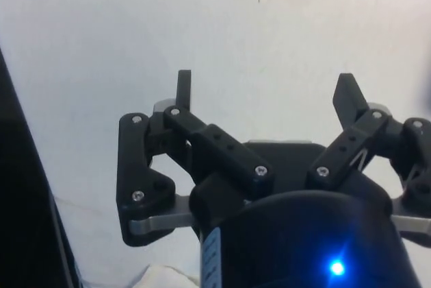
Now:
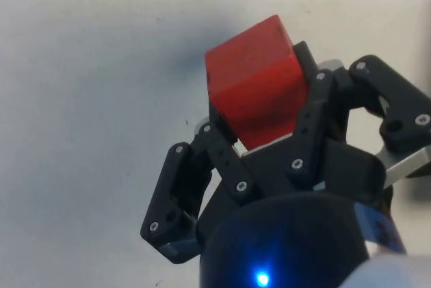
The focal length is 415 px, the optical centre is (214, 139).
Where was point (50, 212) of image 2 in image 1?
[131, 74]
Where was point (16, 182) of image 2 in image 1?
[111, 38]
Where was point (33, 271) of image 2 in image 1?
[103, 130]
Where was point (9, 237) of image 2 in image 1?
[92, 93]
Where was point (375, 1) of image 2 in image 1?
out of view
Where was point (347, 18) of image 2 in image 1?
out of view
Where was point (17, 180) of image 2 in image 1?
[112, 36]
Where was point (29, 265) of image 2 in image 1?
[101, 123]
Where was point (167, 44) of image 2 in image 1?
out of view
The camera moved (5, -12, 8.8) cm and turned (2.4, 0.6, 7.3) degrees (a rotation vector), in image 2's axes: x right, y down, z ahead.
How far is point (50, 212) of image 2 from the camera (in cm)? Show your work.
In image 1: (131, 74)
Lens distortion: small
With the camera's turn undone = (131, 74) rotated by (-2.4, -0.6, -7.3) degrees = (120, 103)
Parallax in y = 103 − 212 = -109 px
Pixels from centre = 103 − 139 = -36 px
Depth = (focal length × move down − pixels from centre × move ahead) ÷ parallax = (415 × (-12) − (-36) × 8.8) ÷ (-109) = (-4980 − (-316.8)) ÷ (-109) = -4663.2 ÷ (-109) = 42.8 cm
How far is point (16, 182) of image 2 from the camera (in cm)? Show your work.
In image 1: (111, 38)
Lens distortion: small
With the camera's turn undone = (111, 38) rotated by (-2.4, -0.6, -7.3) degrees = (96, 70)
Parallax in y = 70 − 182 = -112 px
Pixels from centre = 70 − 139 = -69 px
Depth = (focal length × move down − pixels from centre × move ahead) ÷ parallax = (415 × (-12) − (-69) × 8.8) ÷ (-112) = (-4980 − (-607.2)) ÷ (-112) = -4372.8 ÷ (-112) = 39.0 cm
